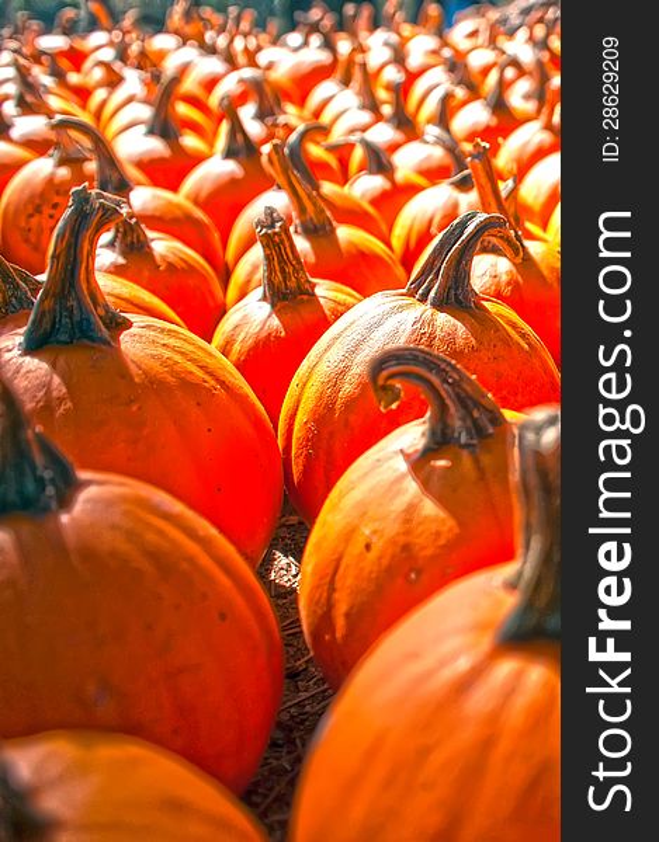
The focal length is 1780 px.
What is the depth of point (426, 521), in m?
1.237
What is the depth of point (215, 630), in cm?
119.1
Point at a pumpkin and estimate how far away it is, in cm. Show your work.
Pixel: (458, 700)
Endpoints: (382, 839), (555, 414)
Size in the image = √((555 − 382)² + (839 − 414)²) = 459 px
Real size ≈ 26.4 cm
Distance from the camera = focal length × real size ÷ size in the image = 1780 × 26.4 ÷ 459 = 102.4 cm
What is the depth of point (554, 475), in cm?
102.4
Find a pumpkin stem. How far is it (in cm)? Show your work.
Pixel: (538, 531)
Endpoints: (533, 637), (544, 407)
Size in the image = √((544 − 533)² + (637 − 407)²) = 230 px
Real size ≈ 13.3 cm
Distance from the camera = focal length × real size ÷ size in the image = 1780 × 13.3 ÷ 230 = 102.9 cm
